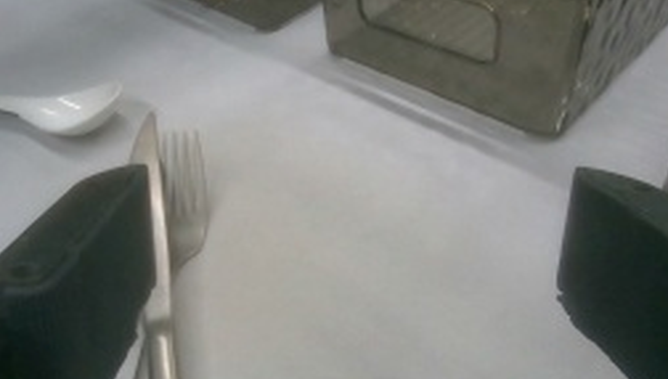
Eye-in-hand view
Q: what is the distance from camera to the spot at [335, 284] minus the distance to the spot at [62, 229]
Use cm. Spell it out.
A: sixteen centimetres
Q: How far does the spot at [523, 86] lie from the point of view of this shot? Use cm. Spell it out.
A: twenty-seven centimetres
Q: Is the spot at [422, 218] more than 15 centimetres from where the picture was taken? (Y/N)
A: Y
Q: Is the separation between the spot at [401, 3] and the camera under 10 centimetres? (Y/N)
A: N
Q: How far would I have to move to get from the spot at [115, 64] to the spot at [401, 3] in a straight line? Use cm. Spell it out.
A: twenty centimetres
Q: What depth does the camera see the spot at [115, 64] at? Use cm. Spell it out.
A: thirty-seven centimetres
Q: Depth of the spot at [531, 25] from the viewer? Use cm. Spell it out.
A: twenty-four centimetres
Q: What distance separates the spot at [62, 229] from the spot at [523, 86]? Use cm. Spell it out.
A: twenty-three centimetres
